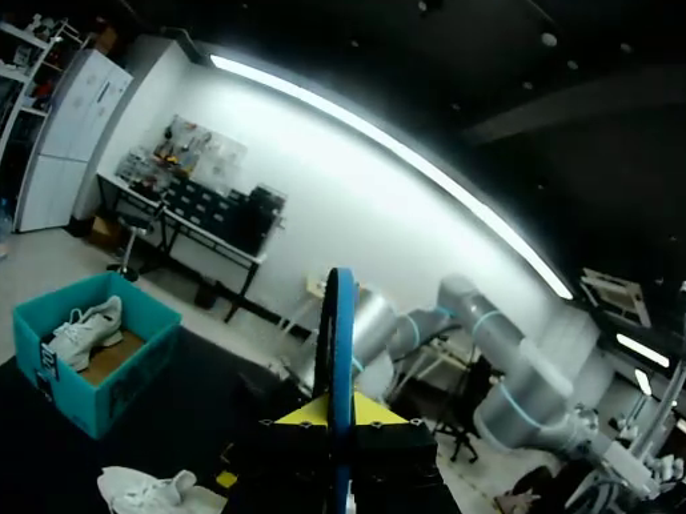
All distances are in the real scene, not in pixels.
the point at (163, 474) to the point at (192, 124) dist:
355.2 cm
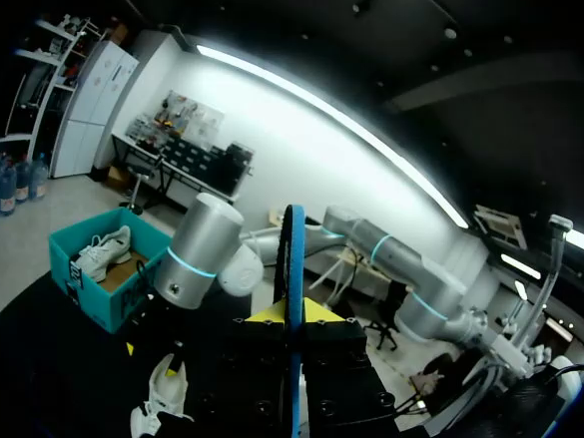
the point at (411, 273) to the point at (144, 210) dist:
315.4 cm
